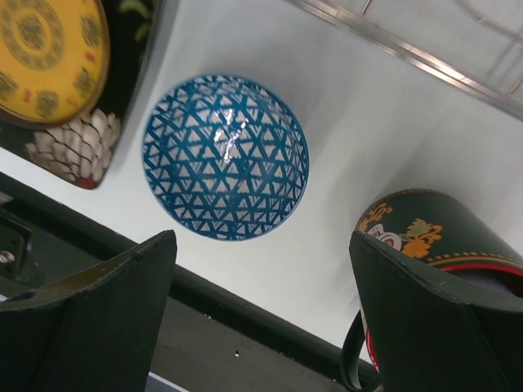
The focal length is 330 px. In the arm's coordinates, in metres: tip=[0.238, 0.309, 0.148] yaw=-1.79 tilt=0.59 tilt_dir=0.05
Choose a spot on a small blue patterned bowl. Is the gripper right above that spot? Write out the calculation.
Small blue patterned bowl: at (194, 146)
Going straight down, the gripper lands at: (280, 177)
Offset right in the picture: about -0.060 m
Offset up in the picture: about 0.019 m
Picture right, in the arm's axes = (cos(yaw), sin(yaw)) = (cos(-1.79), sin(-1.79)) = (-0.217, -0.976)
Picture up, in the arm's axes = (-sin(yaw), cos(yaw)) = (0.976, -0.217)
Move = offset right * picture right + offset up * picture up = -0.060 * (-0.217, -0.976) + 0.019 * (0.976, -0.217) = (0.032, 0.054) m
New position = tip + move = (0.238, 0.309) + (0.032, 0.054) = (0.270, 0.363) m
Distance to move = sqrt(0.032^2 + 0.054^2) = 0.063 m
Lined up (within 0.02 m)? 0.063 >= 0.02, so no
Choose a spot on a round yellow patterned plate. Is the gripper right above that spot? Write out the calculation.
Round yellow patterned plate: at (53, 40)
Going straight down, the gripper lands at: (280, 177)
Offset right in the picture: about -0.182 m
Offset up in the picture: about 0.092 m
Picture right, in the arm's axes = (cos(yaw), sin(yaw)) = (cos(-1.79), sin(-1.79)) = (-0.217, -0.976)
Picture up, in the arm's axes = (-sin(yaw), cos(yaw)) = (0.976, -0.217)
Move = offset right * picture right + offset up * picture up = -0.182 * (-0.217, -0.976) + 0.092 * (0.976, -0.217) = (0.129, 0.158) m
New position = tip + move = (0.238, 0.309) + (0.129, 0.158) = (0.367, 0.467) m
Distance to move = sqrt(0.129^2 + 0.158^2) = 0.204 m
Lined up (within 0.02 m)? 0.204 >= 0.02, so no
